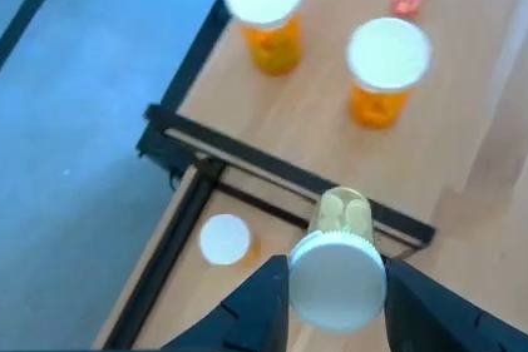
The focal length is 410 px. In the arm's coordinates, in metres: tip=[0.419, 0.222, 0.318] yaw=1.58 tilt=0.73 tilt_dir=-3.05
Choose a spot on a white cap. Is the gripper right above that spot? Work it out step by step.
White cap: pixel (339, 278)
Where the gripper would land: (341, 279)
Gap right in the picture ~ -0.001 m
Gap up in the picture ~ -0.002 m
Picture right, in the arm's axes = (cos(yaw), sin(yaw)) = (cos(1.58), sin(1.58)) = (-0.009, 1.000)
Picture up, in the arm's axes = (-sin(yaw), cos(yaw)) = (-1.000, -0.009)
Move = gap right * picture right + gap up * picture up = -0.001 * (-0.009, 1.000) + (-0.002) * (-1.000, -0.009) = (0.002, -0.001) m
Goal = tip + move = (0.419, 0.222) + (0.002, -0.001) = (0.421, 0.221) m
Distance to move = sqrt(0.002**2 + (-0.001)**2) = 0.002 m
Lined up (within 0.02 m)? 0.002 < 0.02, so yes
